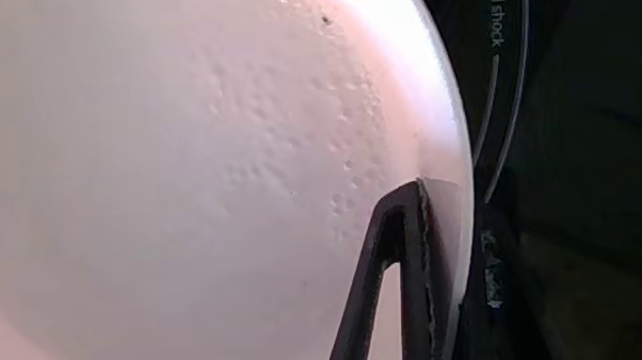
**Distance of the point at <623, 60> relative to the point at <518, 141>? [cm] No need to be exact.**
roughly 3 cm

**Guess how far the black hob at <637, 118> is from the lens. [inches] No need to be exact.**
roughly 6 in

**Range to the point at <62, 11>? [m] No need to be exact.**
roughly 0.17 m

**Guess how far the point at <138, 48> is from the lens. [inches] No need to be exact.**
roughly 7 in

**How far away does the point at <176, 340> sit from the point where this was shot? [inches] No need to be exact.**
roughly 7 in

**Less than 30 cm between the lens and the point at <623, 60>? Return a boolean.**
true

